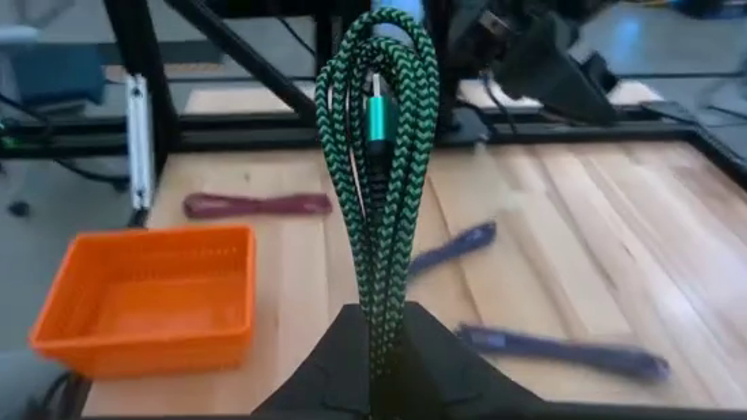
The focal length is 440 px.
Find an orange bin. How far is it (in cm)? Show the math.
Location: (148, 310)
Edges: (138, 230), (146, 374)
Span in pixels = sqrt((146 - 138)^2 + (374 - 230)^2) = 144 px
Physical span: about 12.0 cm
Depth = focal length * physical span / span in pixels = 440 * 12.0 / 144 = 36.7 cm
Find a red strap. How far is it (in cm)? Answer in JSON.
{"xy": [206, 205], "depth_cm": 49.5}
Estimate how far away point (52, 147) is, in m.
0.573
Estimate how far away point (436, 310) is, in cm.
41.0
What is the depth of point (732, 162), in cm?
55.6
